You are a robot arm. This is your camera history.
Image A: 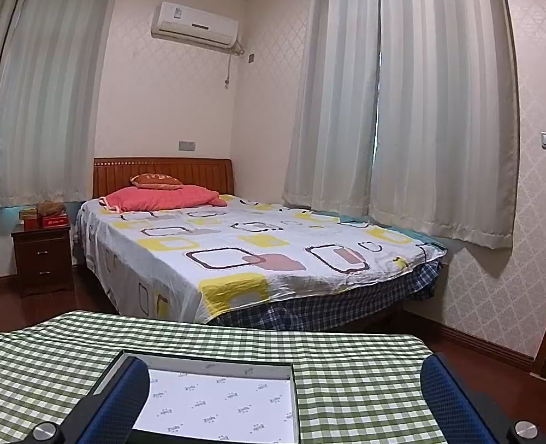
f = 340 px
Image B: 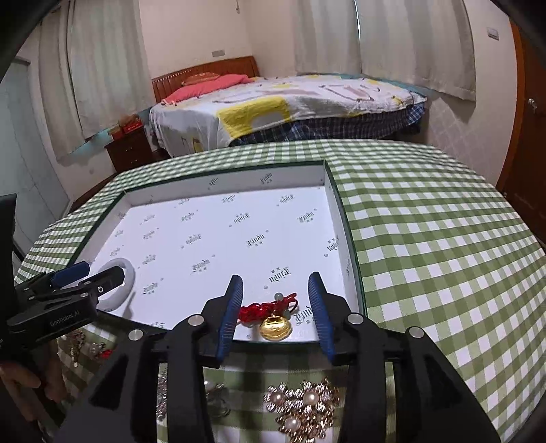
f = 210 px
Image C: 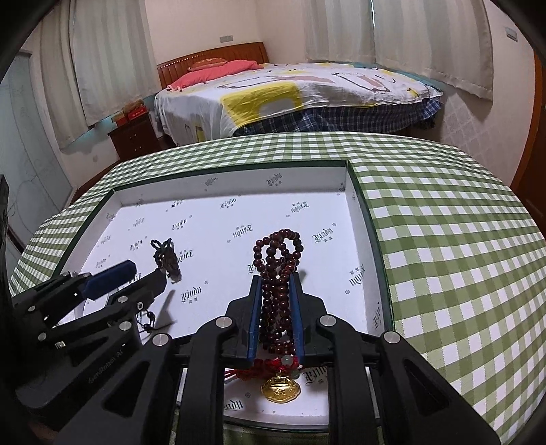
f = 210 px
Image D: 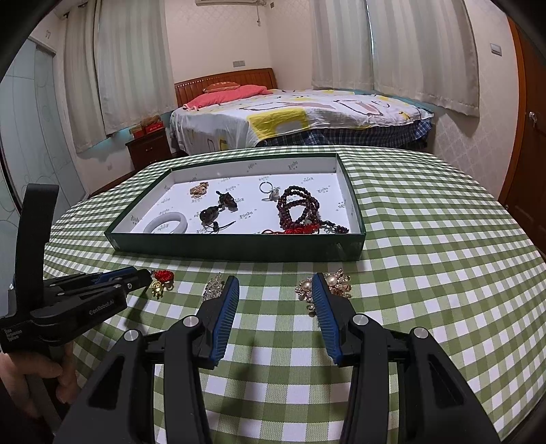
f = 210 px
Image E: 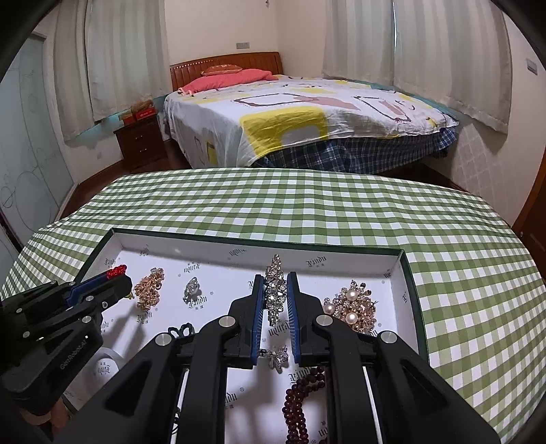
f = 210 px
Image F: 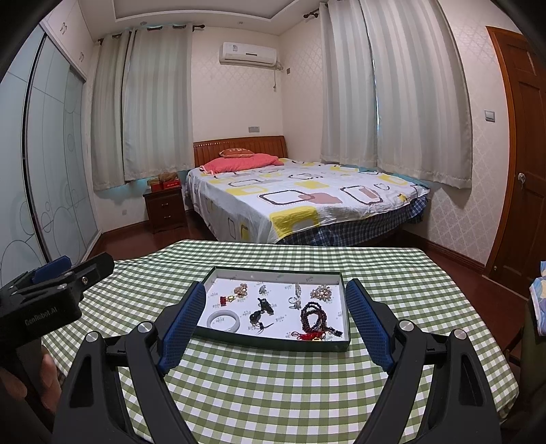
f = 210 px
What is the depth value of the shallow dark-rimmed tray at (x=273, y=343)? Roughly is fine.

1 ft

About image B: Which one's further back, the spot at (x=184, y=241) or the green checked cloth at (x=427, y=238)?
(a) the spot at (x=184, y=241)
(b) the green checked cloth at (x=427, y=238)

(a)

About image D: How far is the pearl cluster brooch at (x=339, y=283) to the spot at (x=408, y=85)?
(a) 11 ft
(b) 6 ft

(b)

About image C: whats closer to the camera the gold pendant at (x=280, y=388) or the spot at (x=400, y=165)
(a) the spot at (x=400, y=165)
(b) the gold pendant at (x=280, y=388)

(b)

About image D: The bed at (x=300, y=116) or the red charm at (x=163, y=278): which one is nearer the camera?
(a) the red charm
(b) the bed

(a)

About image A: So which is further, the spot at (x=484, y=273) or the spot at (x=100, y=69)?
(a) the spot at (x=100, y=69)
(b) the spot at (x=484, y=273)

(a)

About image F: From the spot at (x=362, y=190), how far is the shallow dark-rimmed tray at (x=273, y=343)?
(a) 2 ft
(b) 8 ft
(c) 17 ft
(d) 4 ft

(d)

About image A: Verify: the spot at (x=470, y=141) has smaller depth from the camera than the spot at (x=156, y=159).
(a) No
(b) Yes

(b)

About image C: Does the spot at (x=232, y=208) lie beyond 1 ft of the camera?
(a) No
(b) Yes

(a)

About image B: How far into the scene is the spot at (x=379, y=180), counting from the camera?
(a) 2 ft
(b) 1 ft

(b)

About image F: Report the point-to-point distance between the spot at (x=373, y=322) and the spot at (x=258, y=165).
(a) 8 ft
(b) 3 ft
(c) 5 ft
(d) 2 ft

(a)

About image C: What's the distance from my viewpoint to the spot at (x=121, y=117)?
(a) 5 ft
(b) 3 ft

(a)

